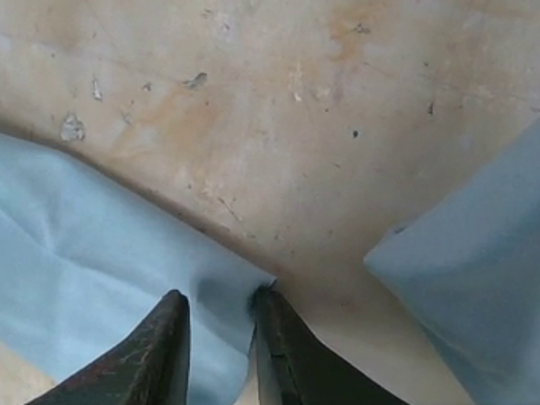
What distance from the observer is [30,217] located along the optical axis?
6.72 inches

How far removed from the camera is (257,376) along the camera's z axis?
0.475 ft

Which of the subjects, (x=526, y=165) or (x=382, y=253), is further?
(x=382, y=253)

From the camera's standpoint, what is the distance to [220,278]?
150mm

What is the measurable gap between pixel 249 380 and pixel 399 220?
6.0 cm

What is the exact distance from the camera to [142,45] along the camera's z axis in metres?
0.152

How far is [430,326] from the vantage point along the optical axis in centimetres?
12.0

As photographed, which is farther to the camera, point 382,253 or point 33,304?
point 33,304

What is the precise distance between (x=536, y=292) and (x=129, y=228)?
99 millimetres

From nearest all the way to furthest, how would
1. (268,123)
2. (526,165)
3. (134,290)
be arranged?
(526,165), (268,123), (134,290)

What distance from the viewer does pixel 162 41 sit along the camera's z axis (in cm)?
15.0

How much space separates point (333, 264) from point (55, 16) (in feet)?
0.325

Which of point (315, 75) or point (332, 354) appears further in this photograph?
point (315, 75)

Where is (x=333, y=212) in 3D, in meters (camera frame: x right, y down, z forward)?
(0.014, 0.002, 0.140)

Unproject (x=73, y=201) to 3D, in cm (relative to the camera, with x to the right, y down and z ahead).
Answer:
(-5.4, 0.0, 16.5)

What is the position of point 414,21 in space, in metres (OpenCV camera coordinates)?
(0.029, -0.036, 0.124)

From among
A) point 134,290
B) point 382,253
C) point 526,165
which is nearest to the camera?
point 526,165

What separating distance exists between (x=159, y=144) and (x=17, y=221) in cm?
5.4

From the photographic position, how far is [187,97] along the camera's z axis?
150 millimetres

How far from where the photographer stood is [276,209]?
0.146 m

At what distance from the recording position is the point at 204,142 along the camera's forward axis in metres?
0.151

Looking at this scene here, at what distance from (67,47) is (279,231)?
0.076 metres

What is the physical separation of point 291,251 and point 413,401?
0.145 feet
